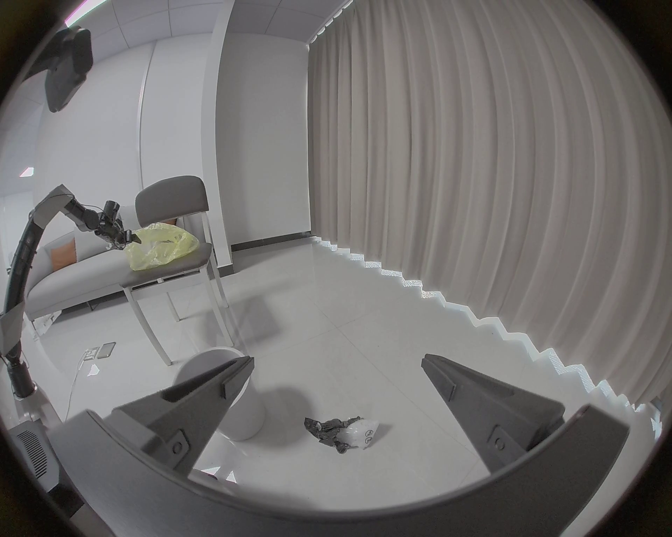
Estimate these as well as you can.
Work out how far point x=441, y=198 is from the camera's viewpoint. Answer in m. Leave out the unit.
0.89
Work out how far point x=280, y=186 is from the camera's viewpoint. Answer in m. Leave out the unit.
2.09
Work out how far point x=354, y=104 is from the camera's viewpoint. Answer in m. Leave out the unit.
1.26
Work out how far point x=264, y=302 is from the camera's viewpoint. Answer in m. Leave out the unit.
1.09
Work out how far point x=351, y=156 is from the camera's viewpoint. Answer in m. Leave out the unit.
1.47
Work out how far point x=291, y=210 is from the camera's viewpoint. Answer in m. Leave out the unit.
2.27
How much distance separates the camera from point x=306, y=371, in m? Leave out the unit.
0.66
